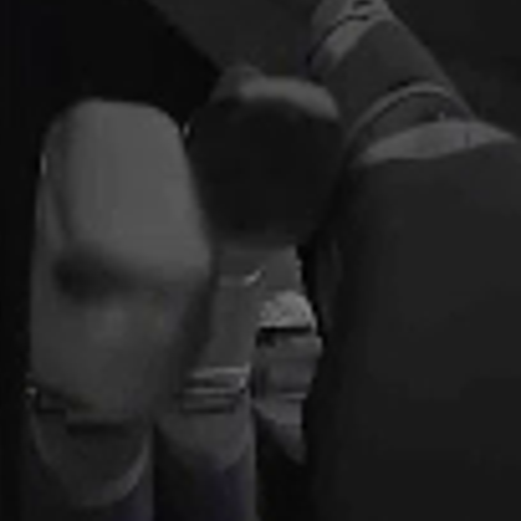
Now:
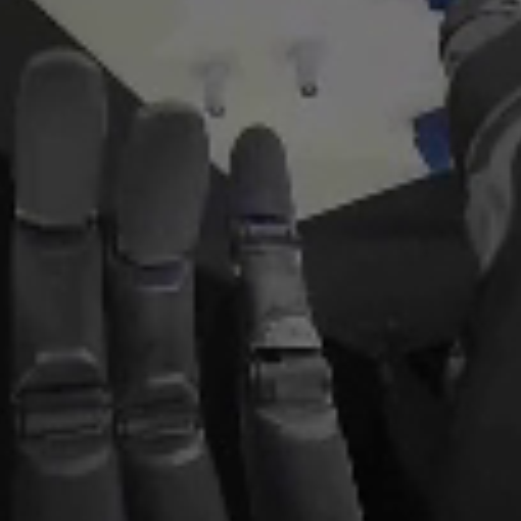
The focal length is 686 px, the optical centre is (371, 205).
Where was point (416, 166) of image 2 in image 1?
out of view
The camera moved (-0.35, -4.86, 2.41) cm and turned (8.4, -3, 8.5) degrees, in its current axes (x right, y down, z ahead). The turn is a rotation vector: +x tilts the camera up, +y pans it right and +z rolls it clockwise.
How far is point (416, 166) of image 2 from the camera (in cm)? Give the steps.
In image 1: out of view, so can't triangulate
Depth ≈ 40.1 cm
